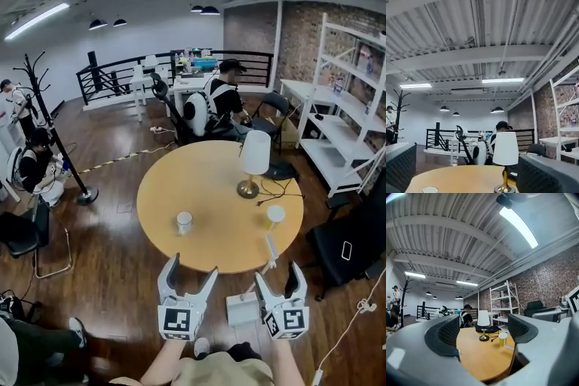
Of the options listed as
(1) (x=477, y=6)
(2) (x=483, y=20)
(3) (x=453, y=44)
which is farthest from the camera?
(3) (x=453, y=44)

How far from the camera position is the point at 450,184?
1.993 ft

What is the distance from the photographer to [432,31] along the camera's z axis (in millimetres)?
1823

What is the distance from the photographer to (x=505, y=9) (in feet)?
5.040

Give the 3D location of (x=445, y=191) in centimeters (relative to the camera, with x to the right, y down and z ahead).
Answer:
(-19.5, 57.7, 51.7)

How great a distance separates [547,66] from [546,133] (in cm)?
200.2

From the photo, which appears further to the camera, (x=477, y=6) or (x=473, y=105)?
(x=473, y=105)

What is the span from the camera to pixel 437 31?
6.062 ft

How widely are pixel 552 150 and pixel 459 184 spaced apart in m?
3.176

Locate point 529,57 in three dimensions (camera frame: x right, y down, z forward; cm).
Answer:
(107.1, -87.3, 236.3)

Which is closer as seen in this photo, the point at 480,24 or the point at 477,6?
the point at 477,6

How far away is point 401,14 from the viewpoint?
1301 millimetres

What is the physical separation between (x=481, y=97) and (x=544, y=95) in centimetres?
262.2

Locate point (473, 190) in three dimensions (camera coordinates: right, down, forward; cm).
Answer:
(-3.7, 58.6, 56.3)

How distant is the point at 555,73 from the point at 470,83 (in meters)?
2.879

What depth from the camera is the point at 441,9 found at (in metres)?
1.411

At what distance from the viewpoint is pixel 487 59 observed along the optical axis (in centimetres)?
239.6

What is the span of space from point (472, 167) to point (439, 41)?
2.418 meters

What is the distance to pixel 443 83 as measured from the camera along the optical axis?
169.35 inches

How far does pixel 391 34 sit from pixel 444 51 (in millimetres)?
1297

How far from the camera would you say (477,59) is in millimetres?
2394

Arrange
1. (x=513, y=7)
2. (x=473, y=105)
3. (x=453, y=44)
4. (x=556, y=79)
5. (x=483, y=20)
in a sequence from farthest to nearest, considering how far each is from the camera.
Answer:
(x=473, y=105) > (x=556, y=79) > (x=453, y=44) > (x=483, y=20) > (x=513, y=7)

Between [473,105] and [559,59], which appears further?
[473,105]
